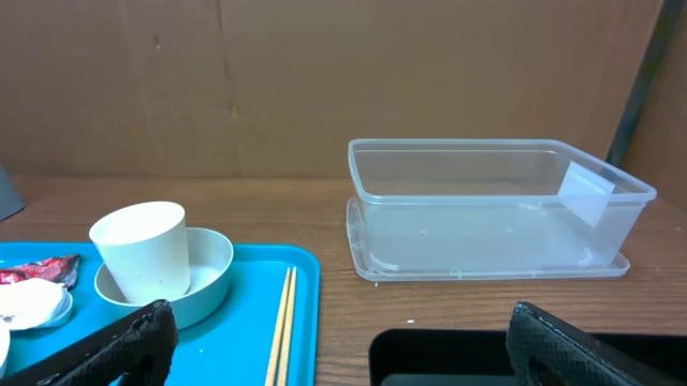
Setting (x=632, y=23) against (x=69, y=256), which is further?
(x=632, y=23)

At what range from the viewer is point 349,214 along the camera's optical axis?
0.521m

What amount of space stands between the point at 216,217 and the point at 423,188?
31.0 cm

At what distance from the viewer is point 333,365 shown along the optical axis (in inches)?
11.48

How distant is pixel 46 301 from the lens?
306mm

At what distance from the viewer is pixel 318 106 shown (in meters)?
0.584

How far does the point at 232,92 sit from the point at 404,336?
46.6cm

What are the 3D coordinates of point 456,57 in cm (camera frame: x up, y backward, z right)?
(21.5, -55.5, 18.6)

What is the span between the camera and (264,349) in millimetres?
301

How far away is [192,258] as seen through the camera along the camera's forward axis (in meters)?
0.382

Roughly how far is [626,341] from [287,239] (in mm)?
353

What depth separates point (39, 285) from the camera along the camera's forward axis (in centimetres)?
31.4

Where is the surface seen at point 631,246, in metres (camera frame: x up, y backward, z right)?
(-0.073, -0.459, 0.388)

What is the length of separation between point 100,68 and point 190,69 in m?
0.141

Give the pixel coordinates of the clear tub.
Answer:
[494, 204]

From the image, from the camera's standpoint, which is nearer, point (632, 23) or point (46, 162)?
point (632, 23)

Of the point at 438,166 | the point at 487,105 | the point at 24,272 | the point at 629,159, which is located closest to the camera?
the point at 24,272

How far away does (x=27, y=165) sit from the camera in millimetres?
618
